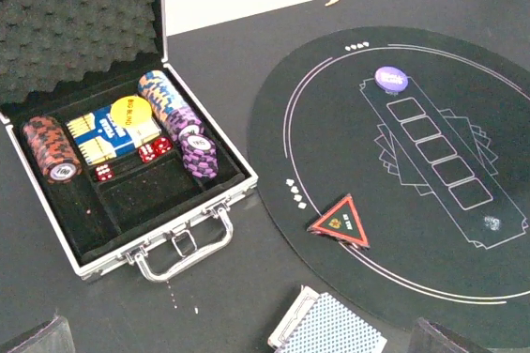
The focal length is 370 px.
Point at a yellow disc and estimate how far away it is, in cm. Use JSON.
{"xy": [127, 114], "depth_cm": 43.3}
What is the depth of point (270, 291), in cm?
37.5
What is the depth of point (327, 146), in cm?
46.4
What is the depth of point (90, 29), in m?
0.38
